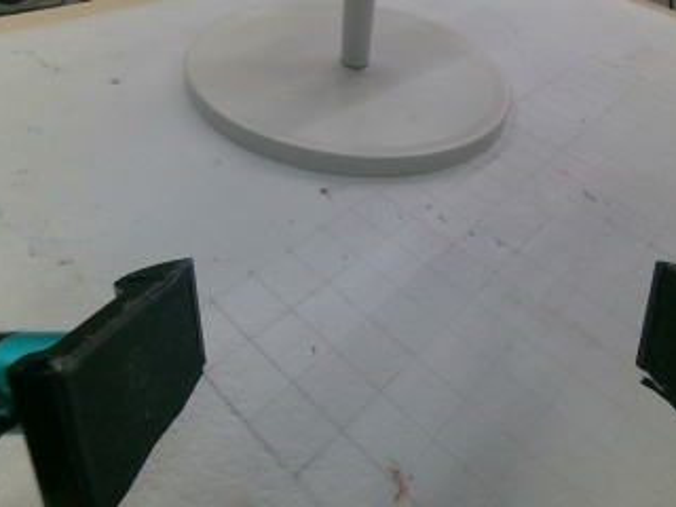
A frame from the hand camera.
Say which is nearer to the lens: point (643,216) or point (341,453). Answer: point (341,453)
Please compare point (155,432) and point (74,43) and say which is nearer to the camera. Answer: point (155,432)
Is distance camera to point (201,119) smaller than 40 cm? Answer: yes
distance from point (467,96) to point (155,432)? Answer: 26.9 cm
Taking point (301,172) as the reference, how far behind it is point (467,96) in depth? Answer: 4.7 cm
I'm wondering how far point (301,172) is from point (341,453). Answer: 14.2 cm
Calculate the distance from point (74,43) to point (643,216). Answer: 36.4 cm
